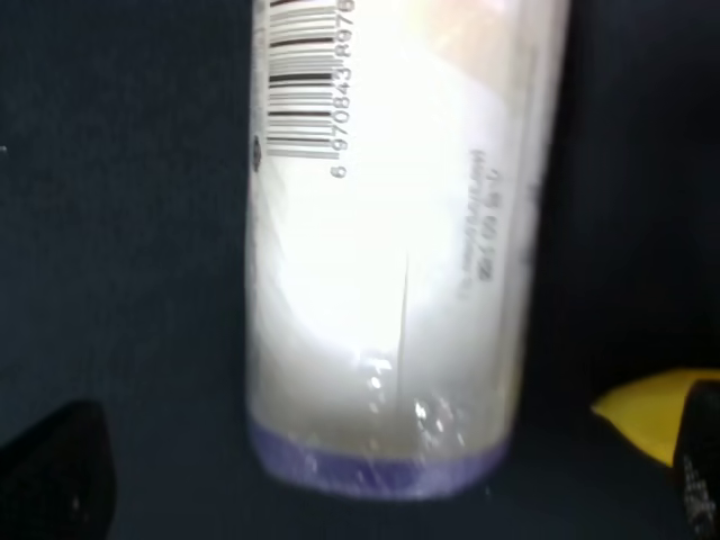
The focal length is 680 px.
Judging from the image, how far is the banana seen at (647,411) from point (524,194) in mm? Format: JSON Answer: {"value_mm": 85}
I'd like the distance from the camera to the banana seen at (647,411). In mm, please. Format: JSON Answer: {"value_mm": 186}
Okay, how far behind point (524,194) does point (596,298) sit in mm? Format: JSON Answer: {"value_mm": 58}
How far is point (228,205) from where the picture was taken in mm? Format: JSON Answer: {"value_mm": 185}
